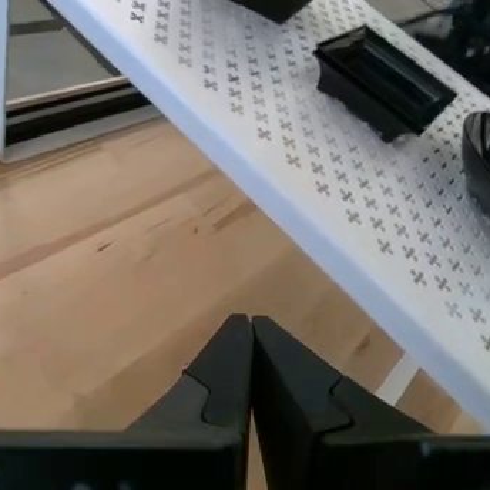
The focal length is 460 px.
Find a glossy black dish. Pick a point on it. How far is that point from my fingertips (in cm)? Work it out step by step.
Where the fingertips would meet: at (257, 341), depth ≈ 11.0 cm
Glossy black dish: at (405, 86), depth ≈ 23.6 cm
Ahead = object depth - fingertip depth = 23.6 - 11.0 = 12.6 cm
Right of the fingertips ≈ 8.8 cm
Down from the fingertips ≈ -10.9 cm
Total distance = √(ahead² + right² + down²) = √(12.6² + 8.8² + (-10.9)²) = 18.8 cm
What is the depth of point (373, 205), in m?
0.182
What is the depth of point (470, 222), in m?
0.201
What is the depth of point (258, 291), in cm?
33.9
